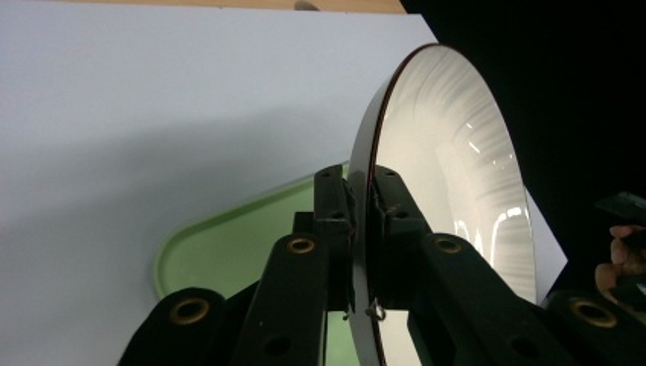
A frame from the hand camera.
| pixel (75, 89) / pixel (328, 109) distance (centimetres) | 24.0 |
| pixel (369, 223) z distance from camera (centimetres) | 8.9 |
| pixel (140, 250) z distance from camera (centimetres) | 23.4 |
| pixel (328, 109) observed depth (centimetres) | 38.9 |
